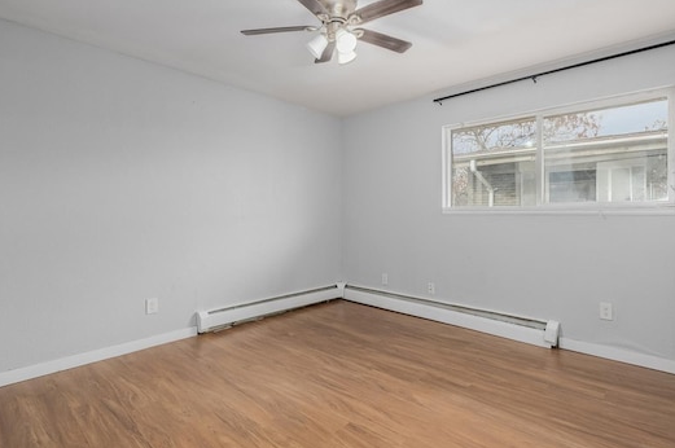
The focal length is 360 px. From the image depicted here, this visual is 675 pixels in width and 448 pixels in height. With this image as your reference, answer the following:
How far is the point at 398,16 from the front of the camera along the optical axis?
7.58 ft

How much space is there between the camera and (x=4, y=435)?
1955mm

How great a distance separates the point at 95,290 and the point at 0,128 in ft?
4.20

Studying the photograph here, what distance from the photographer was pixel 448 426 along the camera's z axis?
194 cm

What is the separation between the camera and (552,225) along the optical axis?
3.07 metres

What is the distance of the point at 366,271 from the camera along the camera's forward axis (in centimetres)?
468

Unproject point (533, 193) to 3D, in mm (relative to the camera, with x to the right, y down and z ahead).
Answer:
(1805, -285, 3251)

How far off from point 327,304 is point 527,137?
2.92 m

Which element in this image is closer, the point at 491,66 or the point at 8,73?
the point at 8,73

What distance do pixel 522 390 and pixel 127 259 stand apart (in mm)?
3099

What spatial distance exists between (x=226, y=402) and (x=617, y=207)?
3123 mm

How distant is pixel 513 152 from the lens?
340cm

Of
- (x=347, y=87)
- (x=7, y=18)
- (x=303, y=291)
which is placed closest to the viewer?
(x=7, y=18)

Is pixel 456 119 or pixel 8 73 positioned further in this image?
pixel 456 119

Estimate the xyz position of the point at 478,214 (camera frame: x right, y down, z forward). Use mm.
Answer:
(1416, -103, 3554)

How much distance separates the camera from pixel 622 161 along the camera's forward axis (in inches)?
109

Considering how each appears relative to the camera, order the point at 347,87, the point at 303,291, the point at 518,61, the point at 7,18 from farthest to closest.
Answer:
the point at 303,291 → the point at 347,87 → the point at 518,61 → the point at 7,18

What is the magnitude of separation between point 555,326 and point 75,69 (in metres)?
4.30

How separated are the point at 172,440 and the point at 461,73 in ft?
11.5

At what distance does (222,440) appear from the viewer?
1864 millimetres

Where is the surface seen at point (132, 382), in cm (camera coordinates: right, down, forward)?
(-137, 106, 251)

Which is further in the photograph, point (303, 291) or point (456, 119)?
point (303, 291)

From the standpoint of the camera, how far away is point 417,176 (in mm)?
4083
